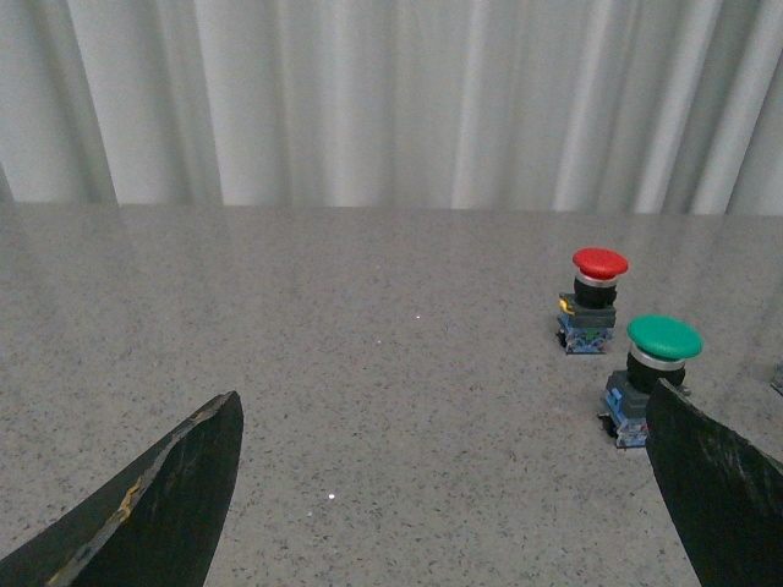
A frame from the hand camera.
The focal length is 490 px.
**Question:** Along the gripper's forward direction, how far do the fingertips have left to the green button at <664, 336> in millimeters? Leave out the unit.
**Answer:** 144

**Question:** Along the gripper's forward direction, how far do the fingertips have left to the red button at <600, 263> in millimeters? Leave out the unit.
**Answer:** 236

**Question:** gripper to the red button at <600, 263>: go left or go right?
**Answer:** right

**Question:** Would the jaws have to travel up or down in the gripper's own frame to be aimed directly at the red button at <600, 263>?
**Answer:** down

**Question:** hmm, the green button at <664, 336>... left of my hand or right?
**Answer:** right

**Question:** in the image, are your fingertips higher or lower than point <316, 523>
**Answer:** higher

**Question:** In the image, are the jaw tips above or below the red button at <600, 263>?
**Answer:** below

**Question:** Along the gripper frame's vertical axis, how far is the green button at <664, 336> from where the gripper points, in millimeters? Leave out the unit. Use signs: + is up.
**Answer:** -82

